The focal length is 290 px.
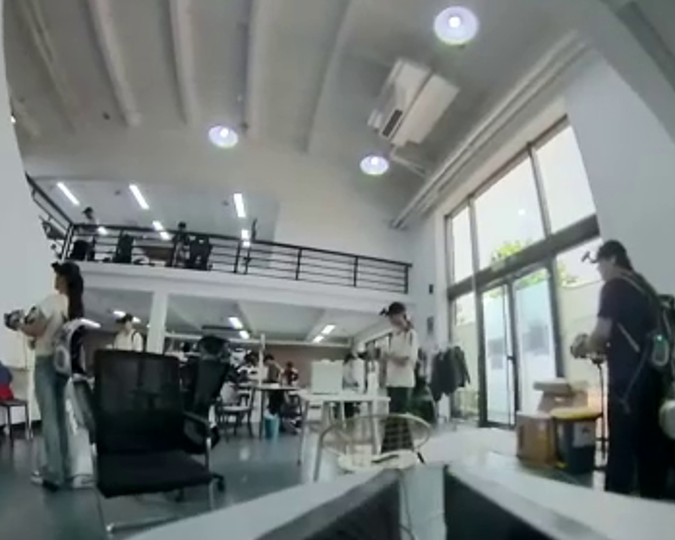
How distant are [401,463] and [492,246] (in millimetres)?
4221

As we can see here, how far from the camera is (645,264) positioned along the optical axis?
5.714 feet

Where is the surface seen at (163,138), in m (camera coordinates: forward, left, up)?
(6.063, 3.796, 2.878)

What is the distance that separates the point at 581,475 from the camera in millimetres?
1396

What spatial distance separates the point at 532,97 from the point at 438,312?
3840mm

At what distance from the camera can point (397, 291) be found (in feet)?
20.513

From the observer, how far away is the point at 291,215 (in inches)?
248.97

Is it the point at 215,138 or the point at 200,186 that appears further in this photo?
the point at 200,186

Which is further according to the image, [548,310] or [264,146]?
[264,146]

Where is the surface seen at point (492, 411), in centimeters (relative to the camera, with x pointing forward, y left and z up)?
(365.8, -230.4, -213.0)

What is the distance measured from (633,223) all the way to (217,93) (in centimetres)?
675.6

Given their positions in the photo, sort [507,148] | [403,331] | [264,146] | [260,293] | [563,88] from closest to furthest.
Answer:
[403,331]
[563,88]
[507,148]
[260,293]
[264,146]

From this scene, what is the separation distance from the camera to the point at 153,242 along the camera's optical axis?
603.5 cm

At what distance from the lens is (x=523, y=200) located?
12.782ft

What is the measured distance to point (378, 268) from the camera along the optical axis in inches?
249.68

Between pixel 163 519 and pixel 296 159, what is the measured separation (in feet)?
21.737

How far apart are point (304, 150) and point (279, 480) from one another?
20.659 ft

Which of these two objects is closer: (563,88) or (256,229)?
(563,88)

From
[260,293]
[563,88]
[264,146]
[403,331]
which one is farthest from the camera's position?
[264,146]

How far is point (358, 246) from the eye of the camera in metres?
6.410

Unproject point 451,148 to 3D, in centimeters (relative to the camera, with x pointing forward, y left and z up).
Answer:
(534.3, -210.9, 245.8)

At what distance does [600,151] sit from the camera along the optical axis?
2.339 metres

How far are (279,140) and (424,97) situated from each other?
337.5 cm
